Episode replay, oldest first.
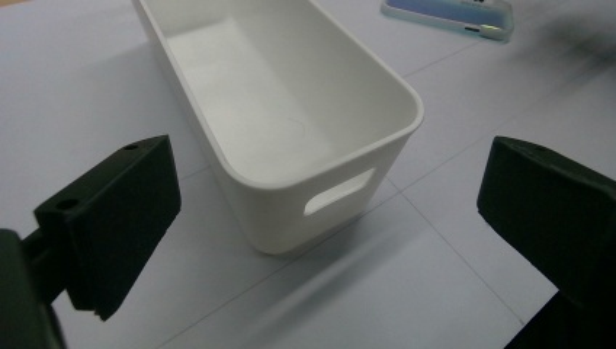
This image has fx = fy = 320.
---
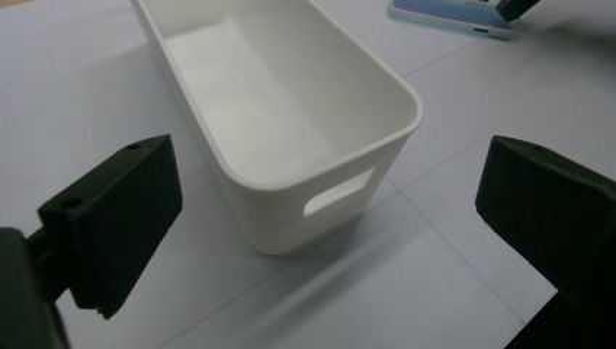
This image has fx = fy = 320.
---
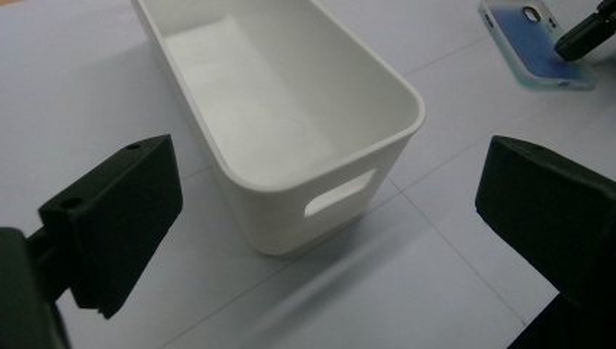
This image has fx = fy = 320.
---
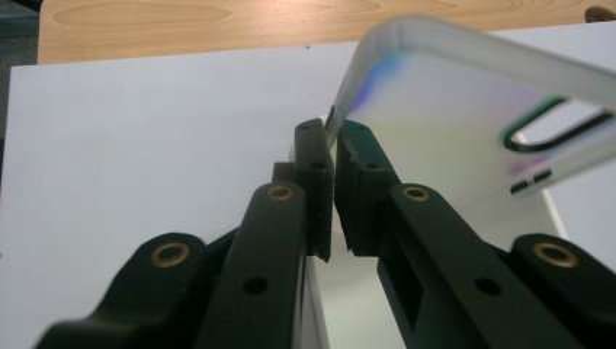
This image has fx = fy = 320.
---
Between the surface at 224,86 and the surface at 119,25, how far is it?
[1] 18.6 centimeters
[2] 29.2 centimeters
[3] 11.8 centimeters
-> [3] 11.8 centimeters
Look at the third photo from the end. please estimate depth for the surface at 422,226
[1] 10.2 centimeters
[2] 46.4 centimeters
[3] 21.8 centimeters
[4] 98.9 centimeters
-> [3] 21.8 centimeters
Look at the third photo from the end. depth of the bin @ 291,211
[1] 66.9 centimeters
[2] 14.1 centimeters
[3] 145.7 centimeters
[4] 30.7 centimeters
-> [2] 14.1 centimeters
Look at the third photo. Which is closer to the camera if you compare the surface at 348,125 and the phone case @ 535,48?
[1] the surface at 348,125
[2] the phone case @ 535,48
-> [1] the surface at 348,125
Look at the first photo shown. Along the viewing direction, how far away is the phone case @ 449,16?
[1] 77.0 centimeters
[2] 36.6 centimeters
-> [2] 36.6 centimeters
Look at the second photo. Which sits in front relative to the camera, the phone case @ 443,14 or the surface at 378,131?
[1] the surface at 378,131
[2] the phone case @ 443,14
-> [1] the surface at 378,131
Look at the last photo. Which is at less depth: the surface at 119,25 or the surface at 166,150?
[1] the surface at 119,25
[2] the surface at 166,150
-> [2] the surface at 166,150
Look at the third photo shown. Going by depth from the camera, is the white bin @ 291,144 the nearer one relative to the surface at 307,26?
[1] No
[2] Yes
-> [1] No
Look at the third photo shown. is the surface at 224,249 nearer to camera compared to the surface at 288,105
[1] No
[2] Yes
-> [2] Yes
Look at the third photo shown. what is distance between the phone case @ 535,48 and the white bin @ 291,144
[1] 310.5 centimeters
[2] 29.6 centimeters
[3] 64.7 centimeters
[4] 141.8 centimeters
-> [2] 29.6 centimeters
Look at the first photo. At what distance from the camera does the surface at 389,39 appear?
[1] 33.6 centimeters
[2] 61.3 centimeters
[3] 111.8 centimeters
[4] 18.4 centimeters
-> [1] 33.6 centimeters
